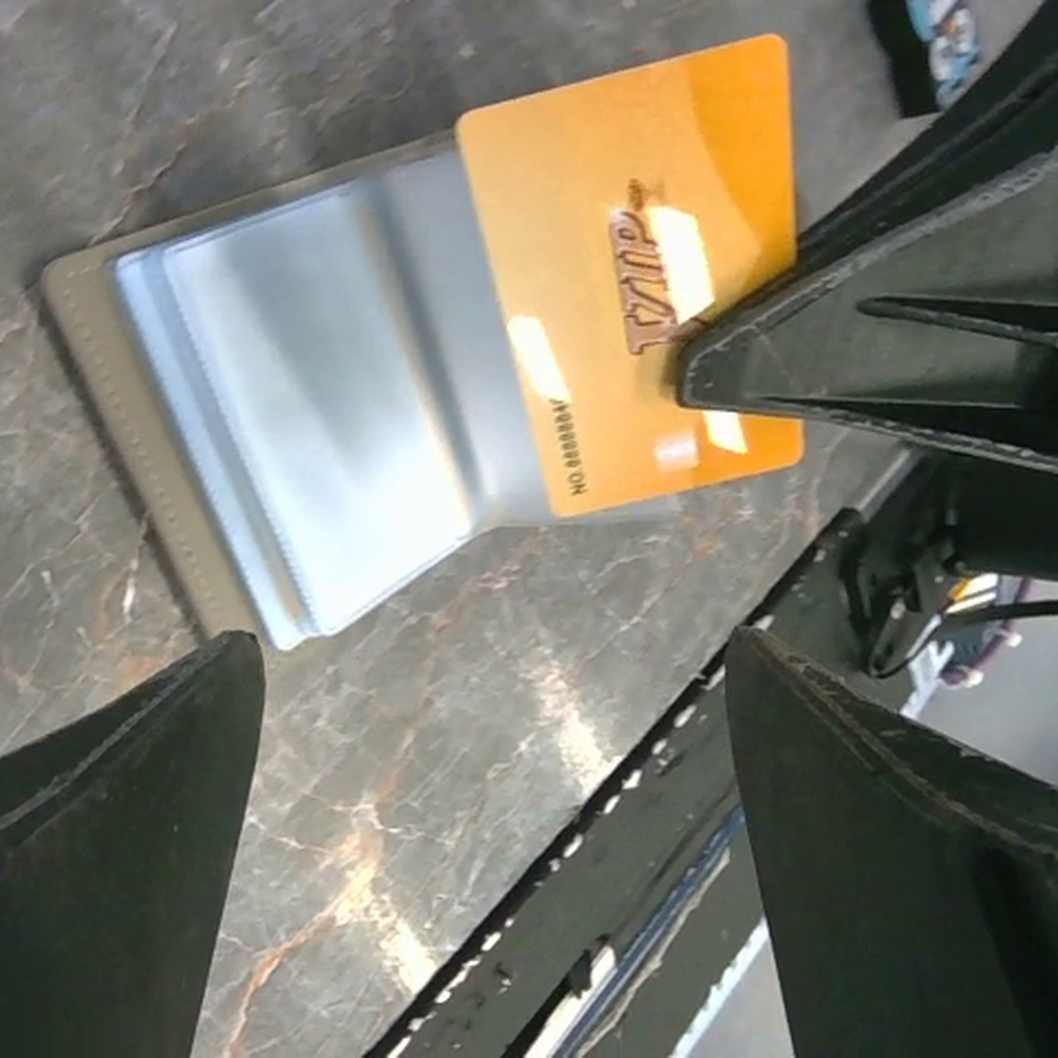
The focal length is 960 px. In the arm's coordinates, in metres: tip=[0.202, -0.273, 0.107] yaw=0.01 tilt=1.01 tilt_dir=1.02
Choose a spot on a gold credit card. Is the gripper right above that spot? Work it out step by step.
Gold credit card: at (633, 164)
Going straight down, the gripper lands at: (232, 590)
Gap right in the image ≈ 0.027 m
Gap up in the image ≈ 0.078 m
Image right, in the arm's axes = (cos(yaw), sin(yaw)) = (cos(0.01), sin(0.01)) = (1.000, 0.010)
Image up, in the arm's axes = (-sin(yaw), cos(yaw)) = (-0.010, 1.000)
Move = gap right * image right + gap up * image up = 0.027 * (1.000, 0.010) + 0.078 * (-0.010, 1.000) = (0.026, 0.078) m
Goal = tip + move = (0.202, -0.273) + (0.026, 0.078) = (0.228, -0.195) m
Length of the move = sqrt(0.026^2 + 0.078^2) = 0.082 m
Lined up (within 0.02 m)? 0.082 >= 0.02, so no
